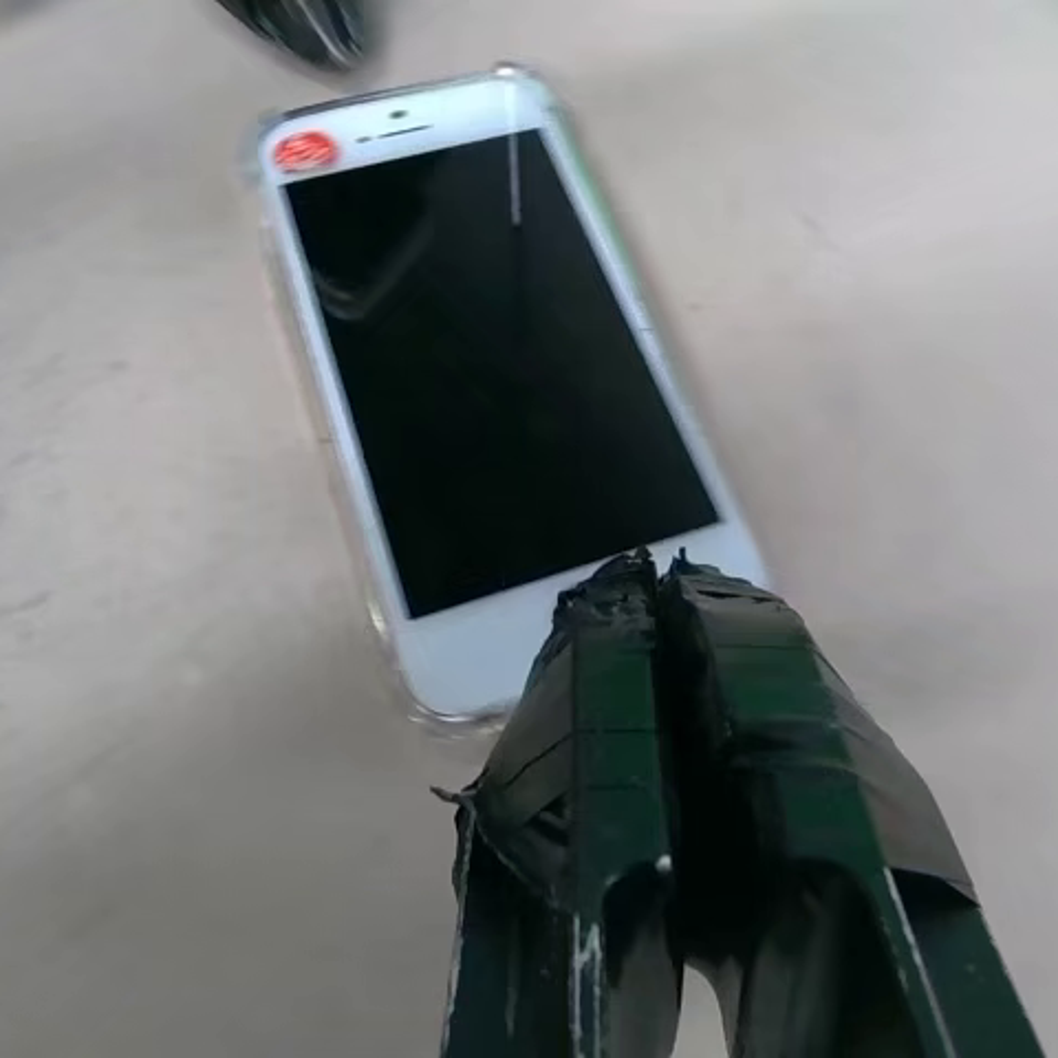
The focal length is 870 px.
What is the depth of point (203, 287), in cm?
15.2
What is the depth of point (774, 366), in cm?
15.5
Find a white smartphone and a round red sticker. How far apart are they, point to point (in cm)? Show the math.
White smartphone: at (430, 170), depth ~ 16.3 cm
Round red sticker: at (303, 153), depth ~ 16.3 cm
Gap across the image ~ 2.4 cm
Depth gap = 16.3 - 16.3 = 0.0 cm
Distance = sqrt(gap across the image**2 + depth gap**2) = sqrt(2.4**2 + 0.0**2) = 2.4 cm
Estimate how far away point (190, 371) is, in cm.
14.7
